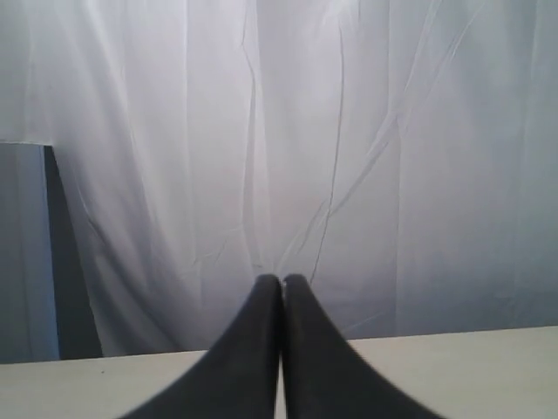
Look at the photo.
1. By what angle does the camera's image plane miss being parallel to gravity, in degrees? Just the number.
11
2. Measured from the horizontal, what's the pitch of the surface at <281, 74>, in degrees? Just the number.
85
